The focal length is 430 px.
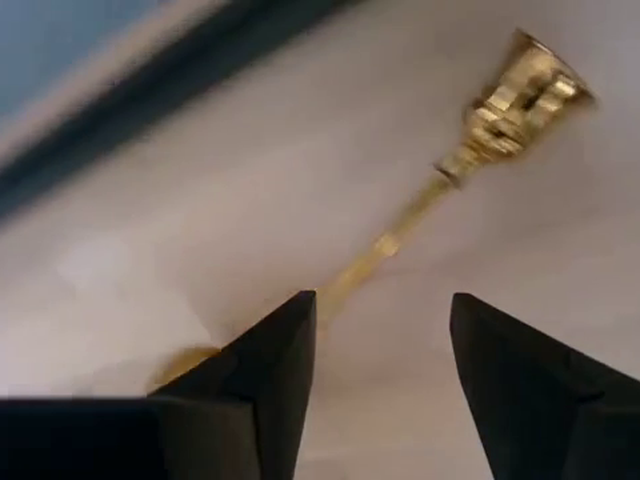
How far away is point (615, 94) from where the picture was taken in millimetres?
130

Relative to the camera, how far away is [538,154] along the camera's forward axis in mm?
145

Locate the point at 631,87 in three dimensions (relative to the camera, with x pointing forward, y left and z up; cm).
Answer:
(12.8, -9.7, 4.8)

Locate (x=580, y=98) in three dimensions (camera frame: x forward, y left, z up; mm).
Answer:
(134, -84, 46)

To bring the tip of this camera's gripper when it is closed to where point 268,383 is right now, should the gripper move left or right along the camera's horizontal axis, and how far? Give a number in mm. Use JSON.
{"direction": "left", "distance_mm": 25}

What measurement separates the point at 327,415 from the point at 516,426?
171 millimetres

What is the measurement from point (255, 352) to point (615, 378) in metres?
0.056

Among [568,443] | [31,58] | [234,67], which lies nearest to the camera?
[568,443]

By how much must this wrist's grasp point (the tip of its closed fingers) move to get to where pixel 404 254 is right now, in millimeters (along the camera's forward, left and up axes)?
(69, -17, 12)

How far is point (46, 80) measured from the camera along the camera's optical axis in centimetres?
19.7

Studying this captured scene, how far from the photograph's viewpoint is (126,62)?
180mm

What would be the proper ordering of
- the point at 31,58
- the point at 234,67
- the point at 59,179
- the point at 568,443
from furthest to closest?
the point at 59,179 → the point at 31,58 → the point at 234,67 → the point at 568,443

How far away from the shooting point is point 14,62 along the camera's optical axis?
202 mm

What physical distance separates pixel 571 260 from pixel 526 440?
0.108 m

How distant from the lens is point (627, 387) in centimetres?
5.9

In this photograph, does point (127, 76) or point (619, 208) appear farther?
point (127, 76)

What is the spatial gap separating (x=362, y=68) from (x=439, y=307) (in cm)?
10.1

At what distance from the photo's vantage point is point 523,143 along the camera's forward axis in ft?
0.476

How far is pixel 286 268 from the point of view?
0.654 feet

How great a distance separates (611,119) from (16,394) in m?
0.381

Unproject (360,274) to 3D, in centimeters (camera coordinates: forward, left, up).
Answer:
(18.8, -1.8, -1.5)

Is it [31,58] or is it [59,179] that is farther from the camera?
[59,179]

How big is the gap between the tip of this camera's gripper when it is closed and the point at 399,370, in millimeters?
106

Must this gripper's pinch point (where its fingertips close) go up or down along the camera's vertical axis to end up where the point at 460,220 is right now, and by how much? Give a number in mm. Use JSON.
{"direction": "up", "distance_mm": 26}

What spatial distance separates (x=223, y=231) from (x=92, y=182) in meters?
0.071

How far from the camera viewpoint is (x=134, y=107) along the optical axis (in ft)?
0.615

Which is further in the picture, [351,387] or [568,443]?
[351,387]
